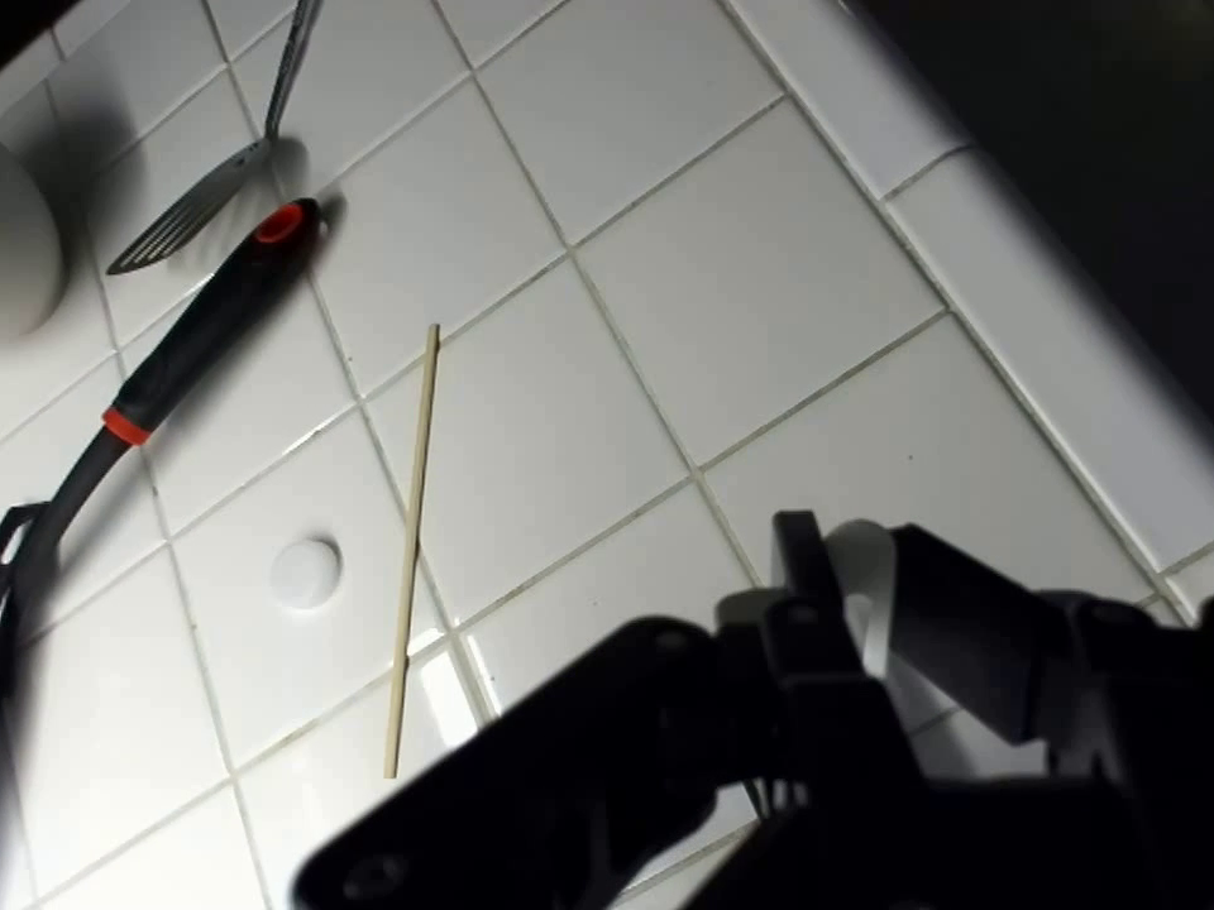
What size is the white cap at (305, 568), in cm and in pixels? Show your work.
True size ≈ 2.9 cm
Endpoints: (297, 541), (318, 606)
Size in pixels = sqrt((318 - 297)^2 + (606 - 541)^2) = 68 px
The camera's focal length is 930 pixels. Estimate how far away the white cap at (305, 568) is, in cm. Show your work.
Depth = focal length * true size / size in pixels = 930 * 2.9 / 68 = 39.7 cm
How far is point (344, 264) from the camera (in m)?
0.42
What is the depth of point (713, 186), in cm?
35.8
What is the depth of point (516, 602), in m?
0.34
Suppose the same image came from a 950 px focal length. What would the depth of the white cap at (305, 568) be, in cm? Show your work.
Depth = focal length * true size / size in pixels = 950 * 2.9 / 68 = 40.5 cm
